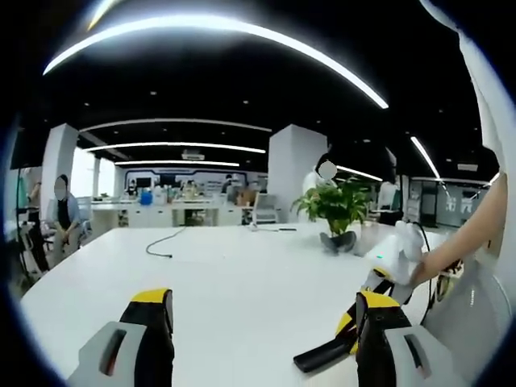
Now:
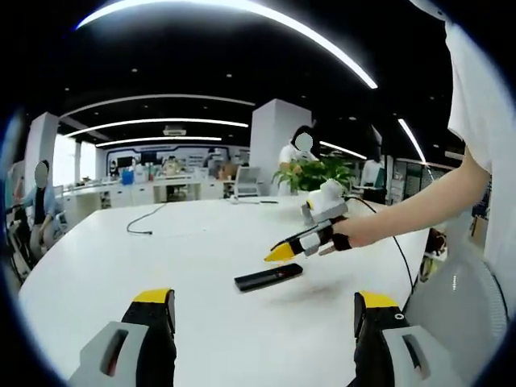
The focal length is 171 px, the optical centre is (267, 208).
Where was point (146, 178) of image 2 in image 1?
[164, 200]
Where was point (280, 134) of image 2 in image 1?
[297, 160]
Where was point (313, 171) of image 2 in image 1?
[330, 198]
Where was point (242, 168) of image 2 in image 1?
[260, 195]
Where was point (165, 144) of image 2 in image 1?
[184, 168]
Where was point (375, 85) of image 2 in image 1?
[386, 105]
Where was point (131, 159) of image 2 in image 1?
[150, 180]
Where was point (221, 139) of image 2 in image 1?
[239, 164]
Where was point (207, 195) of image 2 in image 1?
[225, 220]
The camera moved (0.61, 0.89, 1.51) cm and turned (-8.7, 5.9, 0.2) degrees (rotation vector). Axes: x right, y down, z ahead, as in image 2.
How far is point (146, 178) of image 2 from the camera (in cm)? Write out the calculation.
Match in image 1: (164, 200)
Lens distortion: too large to triangulate
Depth ≈ 258.3 cm
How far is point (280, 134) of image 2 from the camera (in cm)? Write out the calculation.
Match in image 1: (297, 160)
Lens distortion: too large to triangulate
Depth ≈ 303.6 cm
